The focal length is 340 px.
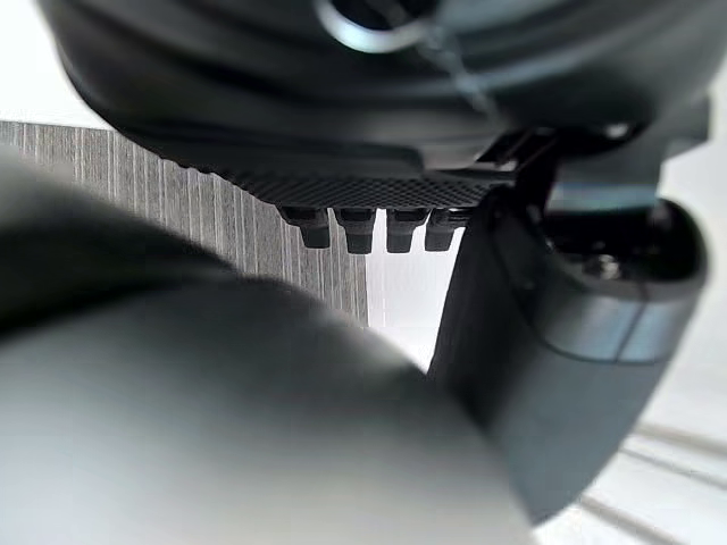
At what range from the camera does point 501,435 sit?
57mm

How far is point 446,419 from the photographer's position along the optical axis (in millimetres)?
62

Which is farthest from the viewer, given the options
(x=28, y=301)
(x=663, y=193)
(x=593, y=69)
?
(x=663, y=193)

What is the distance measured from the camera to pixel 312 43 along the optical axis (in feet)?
0.132

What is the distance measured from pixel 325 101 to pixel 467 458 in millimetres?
59

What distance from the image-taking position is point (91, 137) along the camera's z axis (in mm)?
639

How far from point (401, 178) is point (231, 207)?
2.426 feet

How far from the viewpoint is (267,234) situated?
0.739 m

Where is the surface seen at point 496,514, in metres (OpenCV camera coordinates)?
(0.020, 0.038, 0.057)

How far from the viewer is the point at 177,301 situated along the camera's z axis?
0.068m

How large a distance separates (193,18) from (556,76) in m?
0.045

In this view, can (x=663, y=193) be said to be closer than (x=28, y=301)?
No

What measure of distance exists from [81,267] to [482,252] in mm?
81

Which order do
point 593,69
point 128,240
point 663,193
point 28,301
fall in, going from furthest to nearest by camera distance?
point 663,193 → point 128,240 → point 28,301 → point 593,69

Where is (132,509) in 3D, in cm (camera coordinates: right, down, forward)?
(-3.3, 2.9, 4.5)

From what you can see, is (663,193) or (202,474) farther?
(663,193)

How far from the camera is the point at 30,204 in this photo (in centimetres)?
8.0

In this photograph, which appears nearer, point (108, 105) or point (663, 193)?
point (108, 105)

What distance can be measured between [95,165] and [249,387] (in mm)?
821

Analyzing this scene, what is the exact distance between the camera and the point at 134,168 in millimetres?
661

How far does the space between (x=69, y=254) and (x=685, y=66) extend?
109 mm

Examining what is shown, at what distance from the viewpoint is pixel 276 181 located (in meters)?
0.079

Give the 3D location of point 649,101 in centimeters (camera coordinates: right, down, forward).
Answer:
(3.3, -2.3, 4.1)
